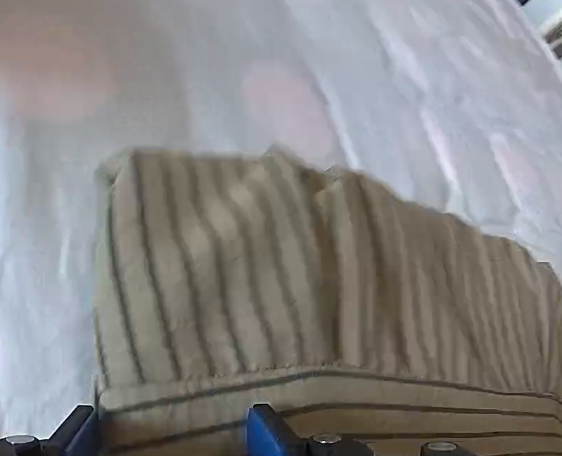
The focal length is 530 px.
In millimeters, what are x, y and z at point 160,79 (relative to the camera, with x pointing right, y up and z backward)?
(-61, 80, -265)

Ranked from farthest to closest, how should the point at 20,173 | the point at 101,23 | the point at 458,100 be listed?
the point at 458,100, the point at 101,23, the point at 20,173

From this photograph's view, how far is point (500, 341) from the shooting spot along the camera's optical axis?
0.271m

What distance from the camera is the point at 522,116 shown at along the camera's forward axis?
2.009 feet

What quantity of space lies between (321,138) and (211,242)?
159 millimetres

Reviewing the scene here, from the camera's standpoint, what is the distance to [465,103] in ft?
1.653

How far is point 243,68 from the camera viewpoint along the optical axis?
0.310 metres

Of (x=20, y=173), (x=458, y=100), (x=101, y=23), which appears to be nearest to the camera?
(x=20, y=173)

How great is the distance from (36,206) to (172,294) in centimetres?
7.2

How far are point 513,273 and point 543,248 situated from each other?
0.196 m

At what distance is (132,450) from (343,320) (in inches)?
3.68

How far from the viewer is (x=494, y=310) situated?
0.282m

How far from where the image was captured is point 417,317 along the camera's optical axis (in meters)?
0.227

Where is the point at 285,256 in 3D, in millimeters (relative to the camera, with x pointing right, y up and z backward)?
(2, -11, -195)

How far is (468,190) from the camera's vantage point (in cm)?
41.7

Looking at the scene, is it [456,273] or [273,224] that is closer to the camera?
[273,224]

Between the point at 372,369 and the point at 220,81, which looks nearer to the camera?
the point at 372,369

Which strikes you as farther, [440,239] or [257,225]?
[440,239]

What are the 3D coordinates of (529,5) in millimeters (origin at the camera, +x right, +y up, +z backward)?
(1708, 1493, -2986)

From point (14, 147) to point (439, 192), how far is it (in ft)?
0.966

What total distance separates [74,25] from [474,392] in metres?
0.274

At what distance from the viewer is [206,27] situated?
31.1 centimetres

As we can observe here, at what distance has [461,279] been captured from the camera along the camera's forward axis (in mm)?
270
